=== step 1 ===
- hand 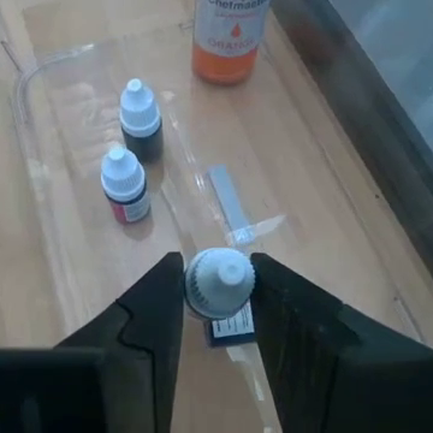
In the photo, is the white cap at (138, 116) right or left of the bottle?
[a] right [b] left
[b]
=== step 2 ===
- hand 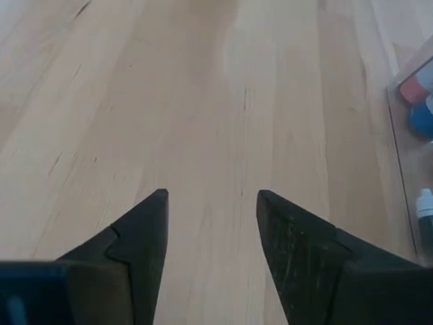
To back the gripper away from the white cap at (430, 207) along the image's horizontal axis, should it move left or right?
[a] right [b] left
[b]
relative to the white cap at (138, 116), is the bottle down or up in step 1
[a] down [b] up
[b]
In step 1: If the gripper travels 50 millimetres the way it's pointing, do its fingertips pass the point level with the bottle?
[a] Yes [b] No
[b]
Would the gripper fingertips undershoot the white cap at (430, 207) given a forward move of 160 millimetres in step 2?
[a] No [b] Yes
[a]
